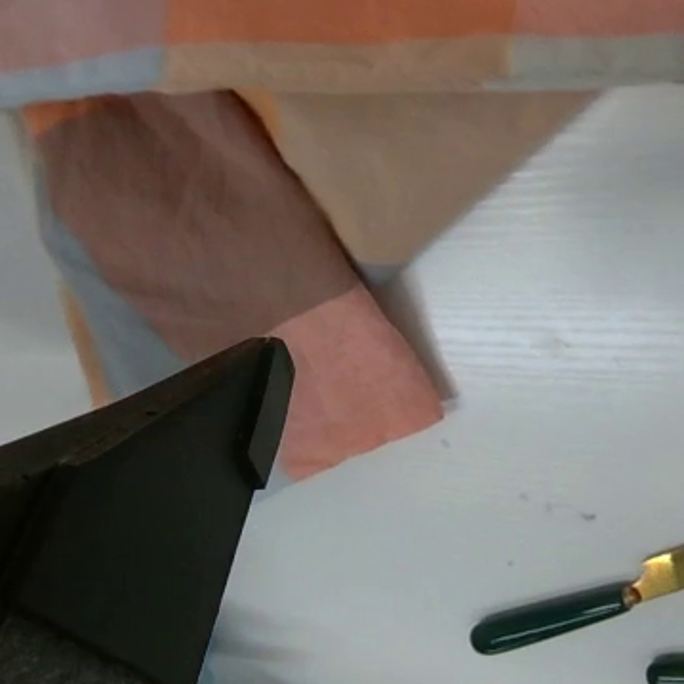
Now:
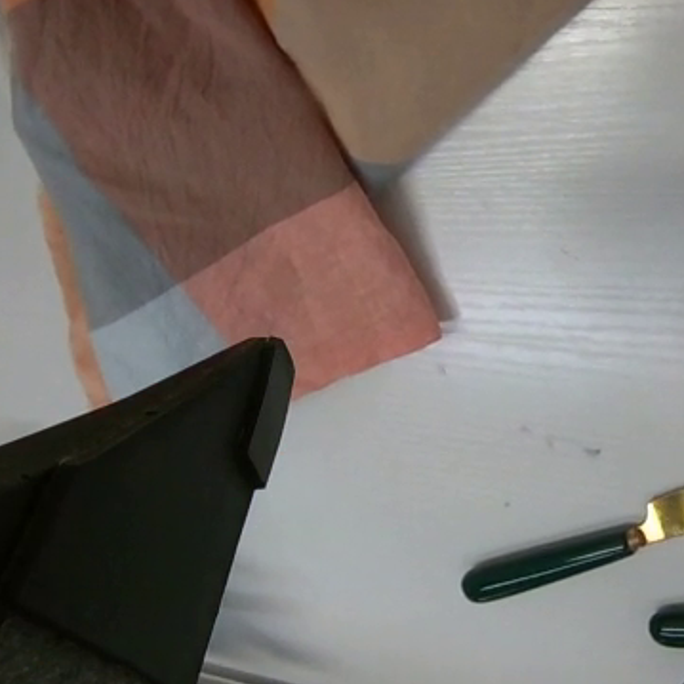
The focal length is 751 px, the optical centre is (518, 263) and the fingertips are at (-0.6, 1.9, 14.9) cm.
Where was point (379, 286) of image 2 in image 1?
[384, 373]
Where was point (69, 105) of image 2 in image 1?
[92, 223]
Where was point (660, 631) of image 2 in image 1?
[657, 680]
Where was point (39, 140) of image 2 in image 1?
[64, 253]
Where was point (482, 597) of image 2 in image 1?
[491, 649]
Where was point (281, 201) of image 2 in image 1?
[290, 301]
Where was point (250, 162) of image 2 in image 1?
[262, 269]
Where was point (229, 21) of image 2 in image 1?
[240, 145]
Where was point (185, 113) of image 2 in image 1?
[200, 227]
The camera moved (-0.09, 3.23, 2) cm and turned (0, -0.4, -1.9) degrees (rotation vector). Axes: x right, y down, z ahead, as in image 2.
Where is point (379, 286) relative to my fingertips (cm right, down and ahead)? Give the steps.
Same point in image 1: (384, 373)
Lens distortion: small
Corrected for the turn = (384, 373) rotated by (0, 0.4, 1.9) degrees = (386, 368)
Parallax in y = 368 - 286 = 82 px
Pixels from centre = 368 - 263 = 105 px
Depth = (focal length × move down - pixels from centre × move ahead) / parallax = (751 × 3.23 - 105 × 2) / 82 = (2425.73 - 210) / 82 = 2215.73 / 82 = 27.0 cm
Right of the camera = (x - centre x) × depth / focal length = (379 - 518) × 27.0 / 751 = -5.0 cm
Down from the camera = (y - centre y) × depth / focal length = (286 - 263) × 27.0 / 751 = 0.8 cm
Offset = (right, down, depth) - fingertips = (-5.0, 0.8, 27.0) - (-0.6, 1.9, 14.9) = (-4.4, -1.1, 12.1) cm
Would closing now pinch that exact spot? no
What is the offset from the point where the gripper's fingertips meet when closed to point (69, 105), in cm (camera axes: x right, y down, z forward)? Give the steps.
Same point in image 1: (92, 223)
Lens distortion: small
Corrected for the turn = (92, 223) rotated by (0, 0.4, 1.9) degrees = (100, 209)
Parallax in y = 209 - 105 = 104 px
Pixels from centre = 209 - 263 = -54 px
Depth = (focal length × move down - pixels from centre × move ahead) / parallax = (751 × 3.23 - (-54) × 2) / 104 = (2425.73 - (-108)) / 104 = 2533.73 / 104 = 24.4 cm
Right of the camera ≈ -14.8 cm
Down from the camera ≈ -5.2 cm
Offset = (right, down, depth) - fingertips = (-14.8, -5.2, 24.4) - (-0.6, 1.9, 14.9) = (-14.2, -7.1, 9.5) cm
Would closing now pinch that exact spot? no
